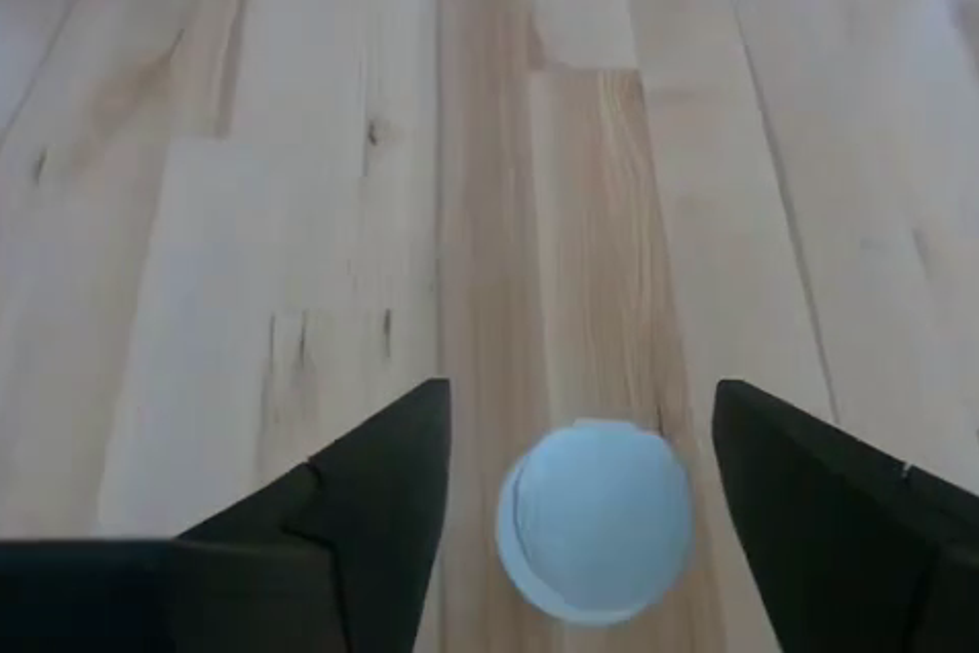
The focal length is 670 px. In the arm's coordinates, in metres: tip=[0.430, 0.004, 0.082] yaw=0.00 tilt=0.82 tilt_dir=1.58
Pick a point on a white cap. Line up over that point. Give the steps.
White cap: pixel (594, 518)
Going straight down, the gripper lands at: (576, 500)
Gap right in the picture ≈ -0.002 m
Gap up in the picture ≈ -0.019 m
Picture right, in the arm's axes = (cos(yaw), sin(yaw)) = (cos(0.00), sin(0.00)) = (1.000, 0.000)
Picture up, in the arm's axes = (-sin(yaw), cos(yaw)) = (0.000, 1.000)
Move = gap right · picture right + gap up · picture up = -0.002 · (1.000, 0.000) + (-0.019) · (0.000, 1.000) = (-0.002, -0.019) m
Target = tip + move = (0.430, 0.004) + (-0.002, -0.019) = (0.428, -0.015) m
Length of the move = √((-0.002)² + (-0.019)²) = 0.019 m
Lined up before the move (within 0.02 m)? 0.019 < 0.02, so yes
